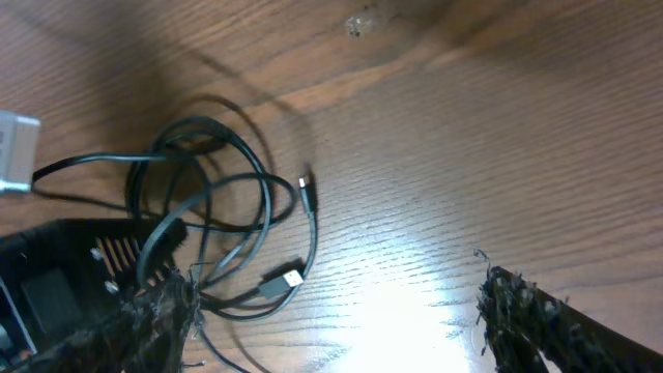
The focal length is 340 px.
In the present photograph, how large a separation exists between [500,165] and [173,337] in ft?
0.677

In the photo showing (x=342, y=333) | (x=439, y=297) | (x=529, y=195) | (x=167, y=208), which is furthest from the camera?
(x=167, y=208)

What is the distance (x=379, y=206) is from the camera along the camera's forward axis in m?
0.242

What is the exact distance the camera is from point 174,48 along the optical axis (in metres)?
0.265

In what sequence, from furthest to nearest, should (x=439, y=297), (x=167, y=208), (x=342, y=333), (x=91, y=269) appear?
(x=167, y=208), (x=342, y=333), (x=439, y=297), (x=91, y=269)

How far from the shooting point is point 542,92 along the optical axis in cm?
20.4

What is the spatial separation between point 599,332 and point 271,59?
23.8 centimetres

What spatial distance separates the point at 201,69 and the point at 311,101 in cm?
9.4

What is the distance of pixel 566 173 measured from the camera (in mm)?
207

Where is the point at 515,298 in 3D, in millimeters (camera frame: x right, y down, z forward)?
(45, 27, 80)

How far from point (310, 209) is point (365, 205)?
0.042 metres

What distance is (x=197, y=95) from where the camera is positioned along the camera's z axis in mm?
267

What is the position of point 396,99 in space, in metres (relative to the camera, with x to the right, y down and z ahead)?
(0.046, -0.057, 0.227)

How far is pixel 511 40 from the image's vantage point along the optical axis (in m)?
0.204

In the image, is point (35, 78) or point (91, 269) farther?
point (35, 78)

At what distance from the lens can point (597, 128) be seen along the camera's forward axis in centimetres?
19.9

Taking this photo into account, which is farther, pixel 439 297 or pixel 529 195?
pixel 439 297

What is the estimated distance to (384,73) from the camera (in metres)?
0.226

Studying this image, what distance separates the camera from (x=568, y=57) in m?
0.197

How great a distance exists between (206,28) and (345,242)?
0.638ft

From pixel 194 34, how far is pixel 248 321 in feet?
0.784

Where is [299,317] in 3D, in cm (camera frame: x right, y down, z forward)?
(-2.3, 10.9, 27.5)

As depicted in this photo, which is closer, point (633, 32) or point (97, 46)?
point (633, 32)
